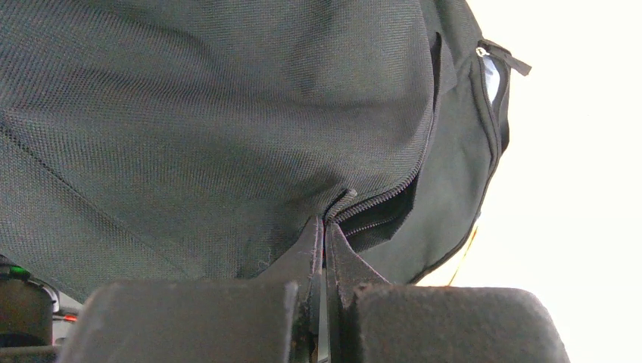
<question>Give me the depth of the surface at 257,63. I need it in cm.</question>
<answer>14.2 cm.</answer>
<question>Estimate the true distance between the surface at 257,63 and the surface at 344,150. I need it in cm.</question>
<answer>5.4 cm.</answer>
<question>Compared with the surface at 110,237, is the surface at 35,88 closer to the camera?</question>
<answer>Yes.</answer>
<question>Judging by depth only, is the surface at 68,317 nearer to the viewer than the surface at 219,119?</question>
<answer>No.</answer>
